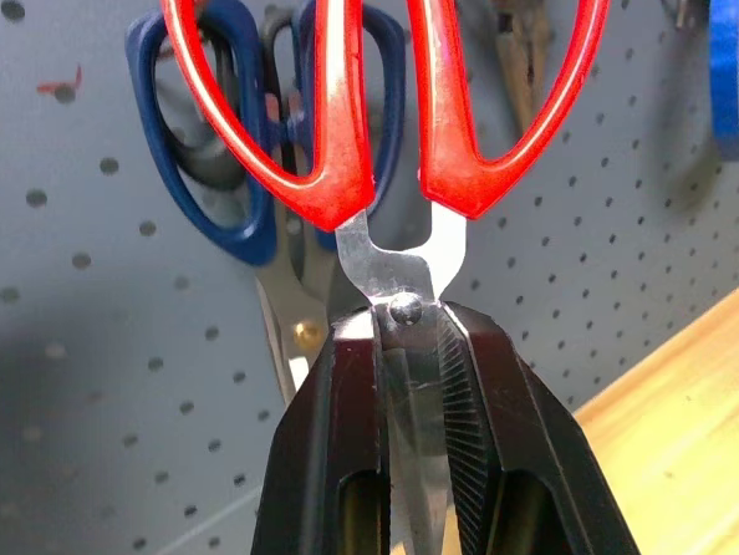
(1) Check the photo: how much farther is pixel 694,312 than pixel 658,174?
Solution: Pixel 694,312 is farther by 76 mm.
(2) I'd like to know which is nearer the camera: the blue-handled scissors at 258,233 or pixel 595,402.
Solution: The blue-handled scissors at 258,233 is in front.
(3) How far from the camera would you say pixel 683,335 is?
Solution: I'd say 359 mm.
